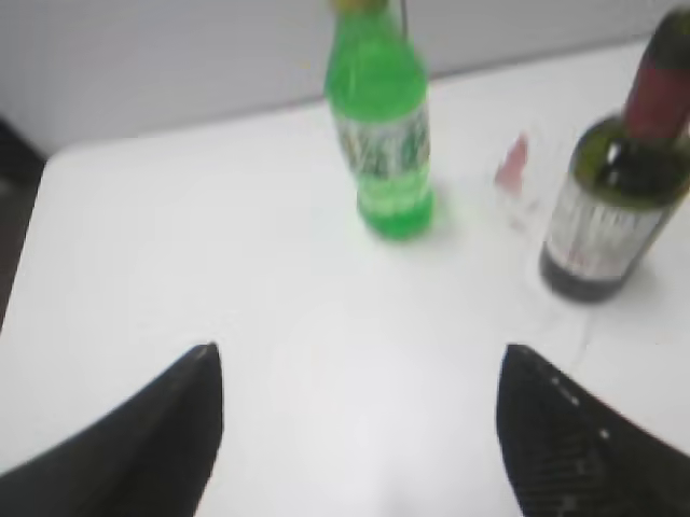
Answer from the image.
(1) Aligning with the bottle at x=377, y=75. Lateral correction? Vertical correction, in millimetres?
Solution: 14 mm right / 56 mm up
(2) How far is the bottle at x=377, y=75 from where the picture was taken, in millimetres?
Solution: 310 mm
